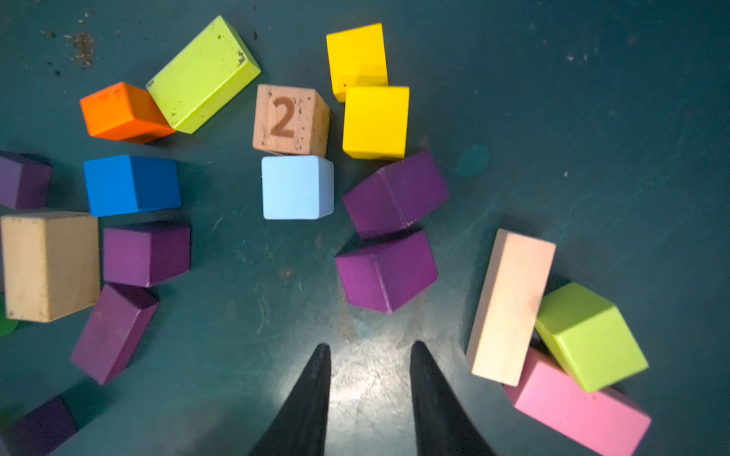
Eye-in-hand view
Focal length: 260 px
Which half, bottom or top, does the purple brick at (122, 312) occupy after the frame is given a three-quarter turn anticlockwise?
top
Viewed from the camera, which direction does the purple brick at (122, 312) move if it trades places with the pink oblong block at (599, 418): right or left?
right
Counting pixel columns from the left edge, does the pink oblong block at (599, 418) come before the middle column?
no
